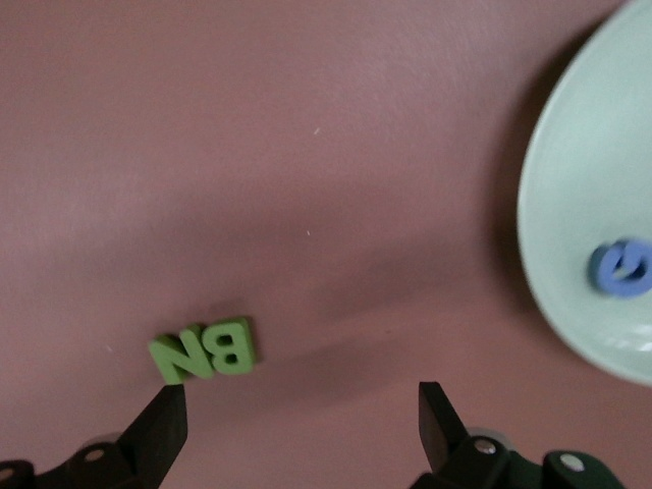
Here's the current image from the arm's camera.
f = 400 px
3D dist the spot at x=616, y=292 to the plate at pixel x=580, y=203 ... 5.2 centimeters
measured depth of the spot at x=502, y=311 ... 21.8 centimeters
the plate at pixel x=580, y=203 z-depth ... 19.8 centimeters
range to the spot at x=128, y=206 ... 20.9 centimeters
